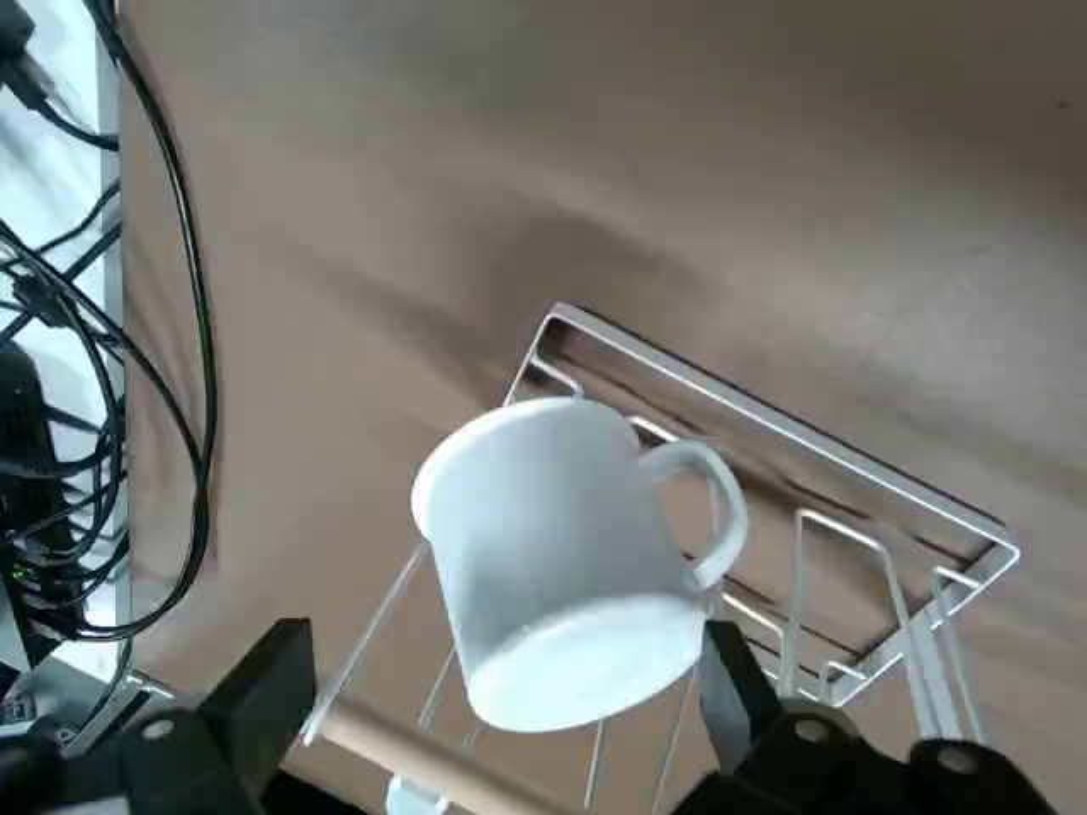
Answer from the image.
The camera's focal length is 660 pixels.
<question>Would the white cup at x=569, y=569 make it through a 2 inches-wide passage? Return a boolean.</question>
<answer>false</answer>
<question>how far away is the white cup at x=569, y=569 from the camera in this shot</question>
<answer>6 inches</answer>
